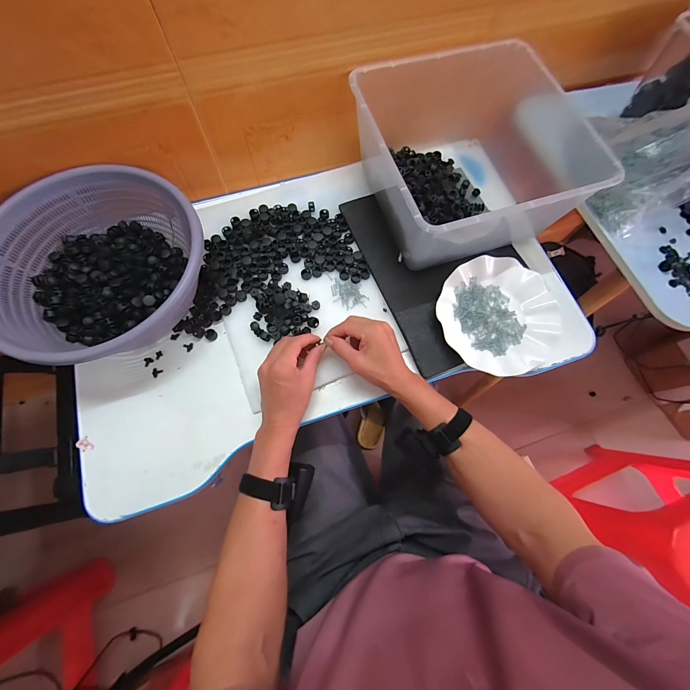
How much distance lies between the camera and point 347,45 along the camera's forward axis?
0.44 m

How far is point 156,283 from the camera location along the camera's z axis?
48.8 centimetres

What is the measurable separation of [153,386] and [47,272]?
0.774 feet

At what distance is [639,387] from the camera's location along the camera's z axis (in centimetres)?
110.6

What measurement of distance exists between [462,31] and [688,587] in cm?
100.0

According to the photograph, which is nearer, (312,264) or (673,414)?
(312,264)

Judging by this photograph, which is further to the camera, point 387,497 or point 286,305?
point 387,497

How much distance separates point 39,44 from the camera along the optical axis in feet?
1.13

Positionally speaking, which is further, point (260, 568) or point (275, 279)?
point (275, 279)

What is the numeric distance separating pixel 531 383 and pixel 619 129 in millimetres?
978

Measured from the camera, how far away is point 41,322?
1.493ft

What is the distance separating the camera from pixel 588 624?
24.3 centimetres

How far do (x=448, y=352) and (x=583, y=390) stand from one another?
1047 mm

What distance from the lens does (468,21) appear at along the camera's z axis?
46.0cm

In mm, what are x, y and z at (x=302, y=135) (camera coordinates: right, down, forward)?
(-72, -358, 538)

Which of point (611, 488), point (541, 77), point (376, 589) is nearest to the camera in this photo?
point (376, 589)

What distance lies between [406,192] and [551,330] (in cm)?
30.7

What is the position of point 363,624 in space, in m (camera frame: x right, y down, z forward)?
(0.018, 0.280, 0.314)

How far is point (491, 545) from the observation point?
46.3 centimetres

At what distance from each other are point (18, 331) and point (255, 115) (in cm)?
44.9

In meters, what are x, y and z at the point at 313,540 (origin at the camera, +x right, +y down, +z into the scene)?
(-0.050, 0.307, 0.493)

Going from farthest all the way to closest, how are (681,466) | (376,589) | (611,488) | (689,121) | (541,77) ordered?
(611,488) > (681,466) > (541,77) > (689,121) > (376,589)

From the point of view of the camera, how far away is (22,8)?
12.49 inches
